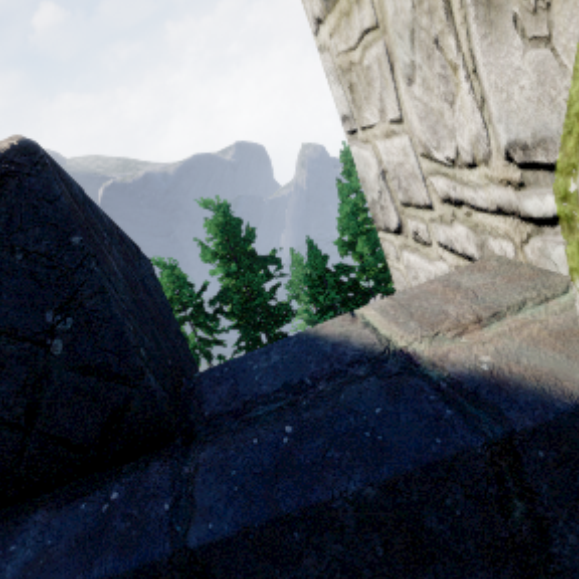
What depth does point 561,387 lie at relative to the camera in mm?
1450

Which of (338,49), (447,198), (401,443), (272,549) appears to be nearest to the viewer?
(272,549)

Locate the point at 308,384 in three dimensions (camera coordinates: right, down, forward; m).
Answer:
(0.05, 0.31, 2.00)

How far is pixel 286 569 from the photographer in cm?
135

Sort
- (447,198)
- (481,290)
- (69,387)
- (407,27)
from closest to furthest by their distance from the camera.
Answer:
(69,387)
(481,290)
(407,27)
(447,198)

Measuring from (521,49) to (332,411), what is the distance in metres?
1.08

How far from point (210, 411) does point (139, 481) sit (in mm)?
417

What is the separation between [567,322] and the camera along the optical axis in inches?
69.6

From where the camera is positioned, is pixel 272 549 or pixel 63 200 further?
pixel 63 200

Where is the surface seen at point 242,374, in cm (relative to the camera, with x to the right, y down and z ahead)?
(-18, 32, 232)

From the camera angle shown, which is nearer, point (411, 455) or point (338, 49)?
point (411, 455)

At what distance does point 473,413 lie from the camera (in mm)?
1476

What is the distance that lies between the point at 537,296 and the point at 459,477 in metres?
0.85

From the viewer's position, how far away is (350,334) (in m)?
2.31

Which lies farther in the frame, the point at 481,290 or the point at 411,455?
the point at 481,290

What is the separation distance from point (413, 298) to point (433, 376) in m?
0.74

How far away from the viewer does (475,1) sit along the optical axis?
2.09 m

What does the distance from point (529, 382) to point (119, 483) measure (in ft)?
3.61

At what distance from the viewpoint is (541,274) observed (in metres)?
2.20

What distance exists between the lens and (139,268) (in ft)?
8.59

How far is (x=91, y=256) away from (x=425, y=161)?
170 centimetres

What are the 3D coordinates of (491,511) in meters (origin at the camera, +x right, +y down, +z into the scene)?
(0.42, 0.48, 1.38)

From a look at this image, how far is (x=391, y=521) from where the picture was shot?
1.36m
